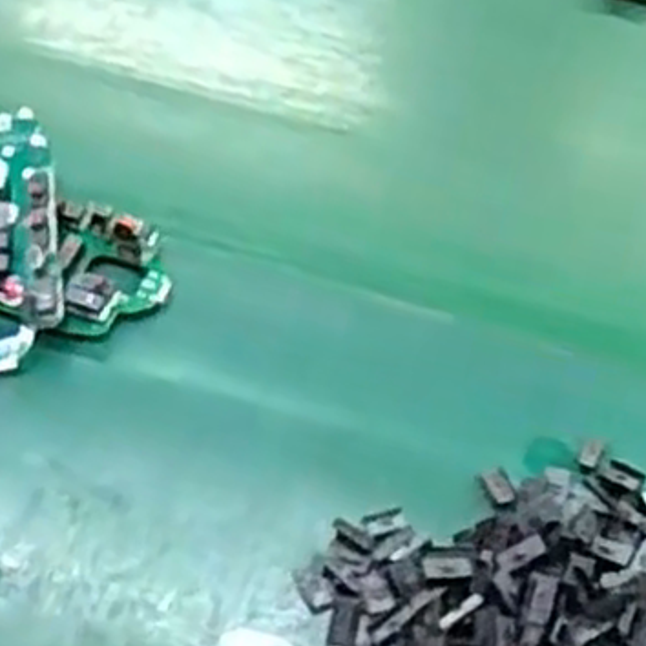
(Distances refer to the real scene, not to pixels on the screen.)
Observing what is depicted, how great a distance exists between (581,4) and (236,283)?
0.203m

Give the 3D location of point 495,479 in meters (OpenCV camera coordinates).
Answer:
(0.053, 0.048, 0.383)

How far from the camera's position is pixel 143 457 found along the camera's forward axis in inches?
15.57

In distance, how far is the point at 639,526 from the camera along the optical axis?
0.365m

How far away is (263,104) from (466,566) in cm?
22.1

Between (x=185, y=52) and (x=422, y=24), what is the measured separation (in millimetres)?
98

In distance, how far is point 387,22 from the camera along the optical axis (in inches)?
20.93

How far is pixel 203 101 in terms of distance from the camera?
501 mm

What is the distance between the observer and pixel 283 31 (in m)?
0.527

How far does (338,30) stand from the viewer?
0.529 metres

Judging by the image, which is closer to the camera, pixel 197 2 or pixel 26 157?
pixel 26 157

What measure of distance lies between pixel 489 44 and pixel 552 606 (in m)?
0.263

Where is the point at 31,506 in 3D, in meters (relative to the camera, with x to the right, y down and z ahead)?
(-0.088, 0.056, 0.388)

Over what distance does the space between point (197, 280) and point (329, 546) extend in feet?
0.367

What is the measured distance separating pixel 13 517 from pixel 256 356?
0.091m

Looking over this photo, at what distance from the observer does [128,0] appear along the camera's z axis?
53.0 centimetres

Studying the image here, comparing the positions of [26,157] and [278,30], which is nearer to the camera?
[26,157]

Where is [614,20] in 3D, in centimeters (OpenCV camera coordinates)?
(12.0, -12.4, 52.2)

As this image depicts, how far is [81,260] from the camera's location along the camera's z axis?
0.431 m

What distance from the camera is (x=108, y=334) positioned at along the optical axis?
16.55 inches
